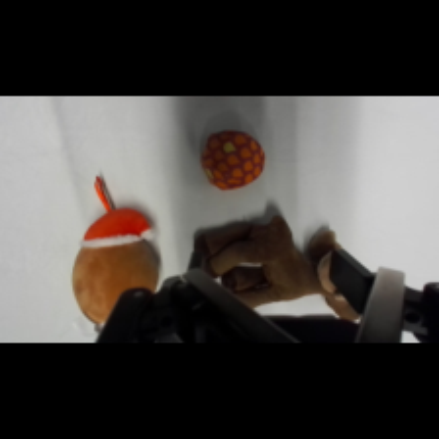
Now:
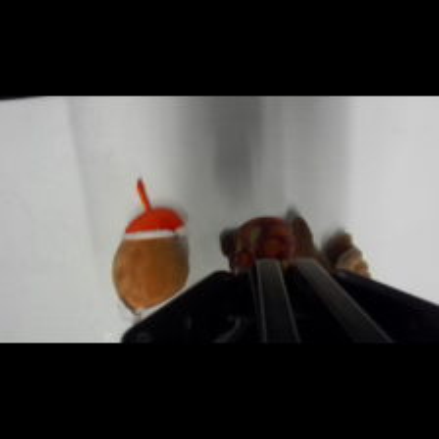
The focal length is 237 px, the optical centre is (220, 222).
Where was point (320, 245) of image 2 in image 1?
[302, 244]
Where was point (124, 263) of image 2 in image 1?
[81, 275]
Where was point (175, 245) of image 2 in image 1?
[140, 252]
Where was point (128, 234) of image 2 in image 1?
[87, 241]
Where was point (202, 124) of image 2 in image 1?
[167, 111]
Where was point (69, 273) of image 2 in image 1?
[29, 281]
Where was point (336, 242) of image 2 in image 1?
[318, 240]
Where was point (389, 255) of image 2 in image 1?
[374, 251]
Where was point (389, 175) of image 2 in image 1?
[377, 166]
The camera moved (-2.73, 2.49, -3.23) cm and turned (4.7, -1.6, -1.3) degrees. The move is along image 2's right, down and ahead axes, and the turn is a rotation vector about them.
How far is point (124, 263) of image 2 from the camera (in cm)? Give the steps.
Match in image 1: (81, 275)
Lens distortion: small
Without the rotation = (81, 275) rotated by (-4.7, 1.6, 1.3) degrees = (86, 292)
Shift in x = 86 - 124 = -38 px
Pixels from centre = 86 - 220 = -134 px
Depth = (focal length * move right - pixels from centre * move ahead) / shift = (237 * (-2.73) - (-134) * (-3.23)) / (-38) = (-647.01 - 432.82) / (-38) = -1079.83 / (-38) = 28.4 cm
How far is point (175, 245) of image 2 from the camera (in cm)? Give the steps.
Match in image 1: (140, 252)
Lens distortion: small
Without the rotation = (140, 252) rotated by (-4.7, 1.6, 1.3) degrees = (145, 270)
Shift in x = 145 - 175 = -30 px
Pixels from centre = 145 - 220 = -75 px
Depth = (focal length * move right - pixels from centre * move ahead) / shift = (237 * (-2.73) - (-75) * (-3.23)) / (-30) = (-647.01 - 242.25) / (-30) = -889.26 / (-30) = 29.6 cm
